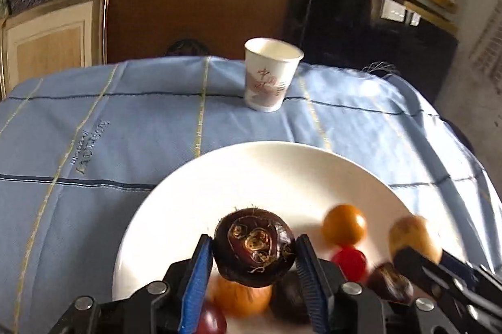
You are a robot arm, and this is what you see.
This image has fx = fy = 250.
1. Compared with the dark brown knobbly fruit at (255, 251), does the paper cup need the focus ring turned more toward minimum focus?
No
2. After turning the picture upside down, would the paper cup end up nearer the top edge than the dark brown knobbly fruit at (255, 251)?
No
